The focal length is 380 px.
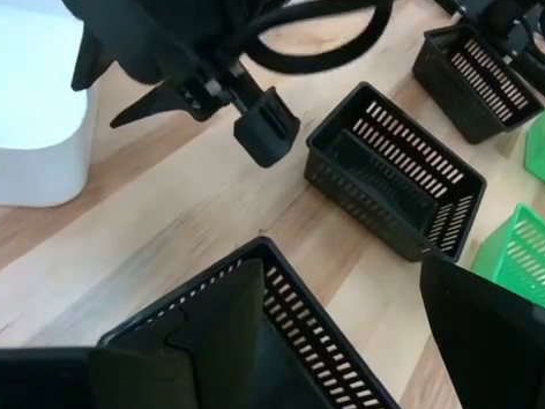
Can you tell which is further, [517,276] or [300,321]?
[517,276]

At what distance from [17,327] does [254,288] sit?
0.208 metres

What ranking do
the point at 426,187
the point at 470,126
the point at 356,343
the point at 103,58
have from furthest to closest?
the point at 470,126 > the point at 426,187 > the point at 356,343 > the point at 103,58

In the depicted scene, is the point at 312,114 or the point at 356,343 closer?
the point at 356,343

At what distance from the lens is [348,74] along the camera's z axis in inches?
17.26

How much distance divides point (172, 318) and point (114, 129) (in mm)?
274

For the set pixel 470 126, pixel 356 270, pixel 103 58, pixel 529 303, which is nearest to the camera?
pixel 529 303

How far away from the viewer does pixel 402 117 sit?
35.2 centimetres

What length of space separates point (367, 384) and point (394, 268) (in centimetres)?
12.8

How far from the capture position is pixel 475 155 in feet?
1.474

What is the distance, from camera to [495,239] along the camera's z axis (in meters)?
0.348

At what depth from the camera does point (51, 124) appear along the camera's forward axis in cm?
29.6

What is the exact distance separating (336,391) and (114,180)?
0.726 ft

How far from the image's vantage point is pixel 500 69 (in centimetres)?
48.7

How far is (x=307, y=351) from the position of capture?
25.9 centimetres

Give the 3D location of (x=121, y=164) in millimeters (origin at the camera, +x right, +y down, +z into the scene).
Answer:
(-115, -30, 298)

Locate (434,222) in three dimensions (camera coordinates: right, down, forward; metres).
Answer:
(0.164, 0.018, 0.363)

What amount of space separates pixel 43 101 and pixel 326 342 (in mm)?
277

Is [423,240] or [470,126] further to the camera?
[470,126]

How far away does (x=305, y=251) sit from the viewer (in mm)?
313

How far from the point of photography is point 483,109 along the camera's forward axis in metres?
0.422

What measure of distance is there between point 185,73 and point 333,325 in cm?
17.0

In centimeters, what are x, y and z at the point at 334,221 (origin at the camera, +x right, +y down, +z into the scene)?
(5.7, 1.5, 33.6)
